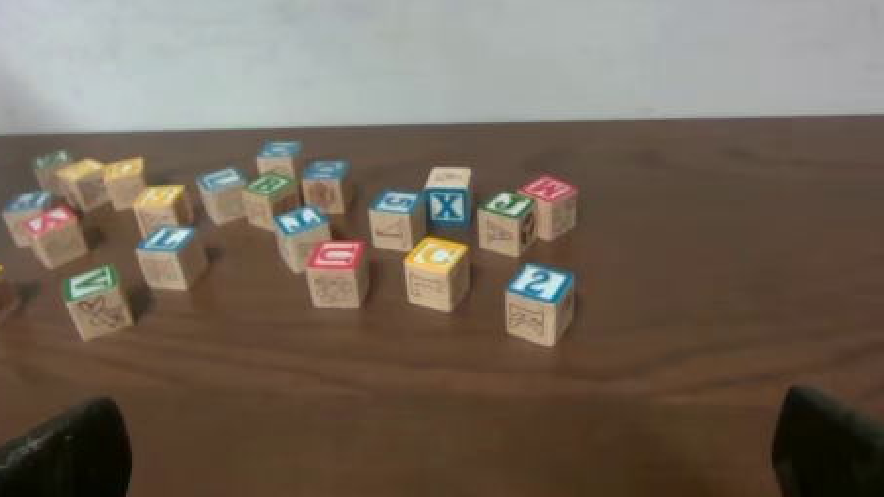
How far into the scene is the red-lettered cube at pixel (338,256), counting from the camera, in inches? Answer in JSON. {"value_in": 15.0}
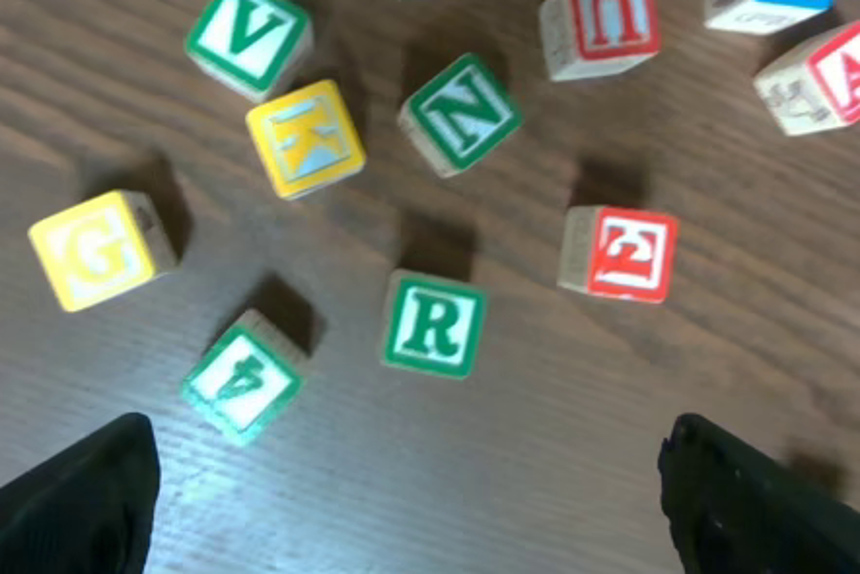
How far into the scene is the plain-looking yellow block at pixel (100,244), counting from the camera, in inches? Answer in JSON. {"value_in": 7.8}
